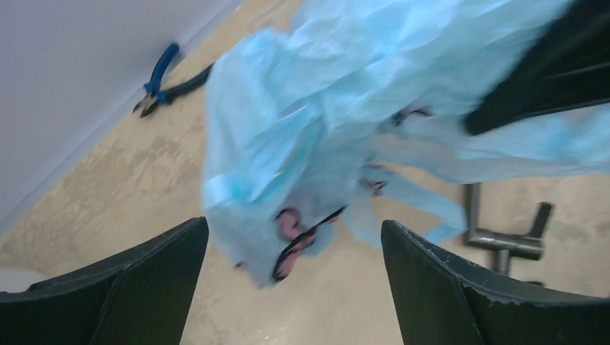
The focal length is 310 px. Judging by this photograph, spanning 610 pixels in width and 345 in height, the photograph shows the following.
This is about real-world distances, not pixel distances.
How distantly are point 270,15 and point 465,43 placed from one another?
1.662 ft

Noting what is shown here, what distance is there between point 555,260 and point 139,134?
0.638 m

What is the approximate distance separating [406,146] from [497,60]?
2.21 inches

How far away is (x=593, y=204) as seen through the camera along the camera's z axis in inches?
16.10

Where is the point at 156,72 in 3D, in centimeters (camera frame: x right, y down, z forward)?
(-26.2, -17.6, 52.3)

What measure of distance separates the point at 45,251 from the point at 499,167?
60.5 cm

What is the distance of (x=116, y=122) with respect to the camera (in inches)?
20.59

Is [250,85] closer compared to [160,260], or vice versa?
[160,260]

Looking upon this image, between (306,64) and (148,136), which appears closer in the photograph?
(306,64)

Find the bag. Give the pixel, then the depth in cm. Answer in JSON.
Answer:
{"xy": [303, 136], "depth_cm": 13.0}

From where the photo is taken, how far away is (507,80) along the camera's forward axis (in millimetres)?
132

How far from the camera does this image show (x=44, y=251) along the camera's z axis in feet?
1.541

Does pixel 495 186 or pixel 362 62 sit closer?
pixel 362 62

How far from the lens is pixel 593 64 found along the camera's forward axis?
124 mm

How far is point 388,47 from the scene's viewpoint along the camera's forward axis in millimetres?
120

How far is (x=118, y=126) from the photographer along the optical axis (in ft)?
1.699

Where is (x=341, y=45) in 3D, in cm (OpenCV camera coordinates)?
(1.3, -5.3, 12.5)

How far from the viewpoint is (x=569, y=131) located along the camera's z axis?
0.479ft
